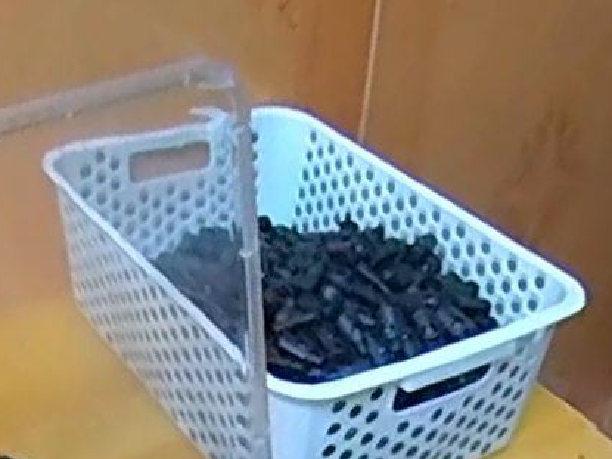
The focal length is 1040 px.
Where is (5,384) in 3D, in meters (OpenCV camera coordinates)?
(-0.175, 0.090, 0.588)

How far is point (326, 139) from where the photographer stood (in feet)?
2.46

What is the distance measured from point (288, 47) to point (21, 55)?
206 millimetres

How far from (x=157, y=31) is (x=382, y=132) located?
1.398 feet

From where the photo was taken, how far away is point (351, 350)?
57.6 cm

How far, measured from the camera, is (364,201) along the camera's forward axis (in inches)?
28.53

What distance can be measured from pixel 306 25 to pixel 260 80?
5.1 cm

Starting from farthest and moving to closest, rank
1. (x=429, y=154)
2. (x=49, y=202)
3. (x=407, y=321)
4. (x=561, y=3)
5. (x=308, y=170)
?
(x=429, y=154), (x=561, y=3), (x=308, y=170), (x=49, y=202), (x=407, y=321)

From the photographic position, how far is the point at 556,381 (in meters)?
1.54

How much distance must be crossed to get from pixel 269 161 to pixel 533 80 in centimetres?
33.0

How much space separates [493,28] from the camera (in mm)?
940

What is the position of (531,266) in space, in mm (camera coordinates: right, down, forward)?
(131, 22, 614)

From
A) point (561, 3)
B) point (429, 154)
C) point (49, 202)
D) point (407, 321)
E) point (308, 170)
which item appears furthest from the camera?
point (429, 154)

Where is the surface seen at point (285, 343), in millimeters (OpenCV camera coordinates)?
(-11, 63, 571)

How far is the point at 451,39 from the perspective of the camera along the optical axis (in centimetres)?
95.9

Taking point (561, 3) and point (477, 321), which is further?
point (561, 3)

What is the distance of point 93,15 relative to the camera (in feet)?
2.18

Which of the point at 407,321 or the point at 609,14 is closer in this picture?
the point at 407,321

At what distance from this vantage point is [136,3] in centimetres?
67.9

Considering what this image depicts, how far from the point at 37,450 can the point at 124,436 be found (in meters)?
0.05

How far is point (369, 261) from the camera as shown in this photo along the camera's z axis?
25.38 inches

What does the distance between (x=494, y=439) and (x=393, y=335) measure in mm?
93

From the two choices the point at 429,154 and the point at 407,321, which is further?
the point at 429,154
